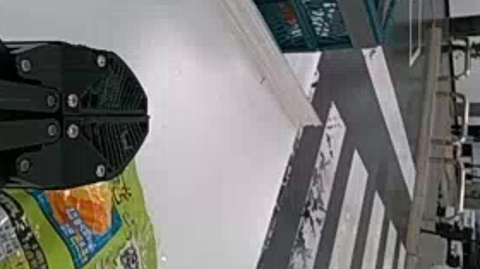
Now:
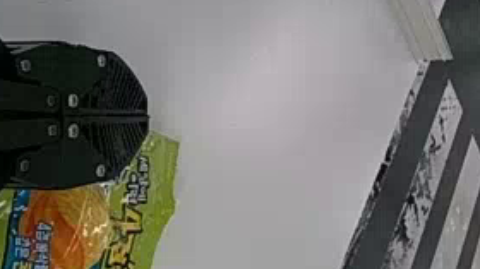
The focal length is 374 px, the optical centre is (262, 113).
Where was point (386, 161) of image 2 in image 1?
[282, 182]
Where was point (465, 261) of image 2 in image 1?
[356, 261]
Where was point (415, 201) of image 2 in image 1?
[311, 214]
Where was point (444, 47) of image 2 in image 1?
[315, 116]
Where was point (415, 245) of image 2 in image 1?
[313, 255]
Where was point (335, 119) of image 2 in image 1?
[229, 193]
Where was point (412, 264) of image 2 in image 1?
out of view
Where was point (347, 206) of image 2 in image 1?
[244, 262]
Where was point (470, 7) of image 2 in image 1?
hidden
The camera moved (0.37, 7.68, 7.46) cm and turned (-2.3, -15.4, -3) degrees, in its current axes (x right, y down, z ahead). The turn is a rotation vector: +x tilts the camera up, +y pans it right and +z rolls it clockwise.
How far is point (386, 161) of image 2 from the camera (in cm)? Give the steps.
Same point in image 1: (282, 182)
Lens distortion: small
Corrected for the turn = (282, 182) rotated by (2.3, 15.4, 3) degrees = (383, 173)
Disparity in y = 173 - 161 = 12 px
Pixels from centre = 173 - 113 = 60 px
Depth = (focal length * move down - pixels from centre * move ahead) / disparity = (374 * 7.68 - 60 * 7.46) / 12 = (2872.32 - 447.6) / 12 = 2424.72 / 12 = 202.1 cm
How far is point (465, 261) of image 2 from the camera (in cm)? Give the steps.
Same point in image 1: (356, 261)
Lens distortion: small
Corrected for the turn = (356, 261) rotated by (2.3, 15.4, 3) degrees = (462, 267)
Disparity in y = 267 - 261 = 6 px, too small to triangulate
Depth: about 313.1 cm
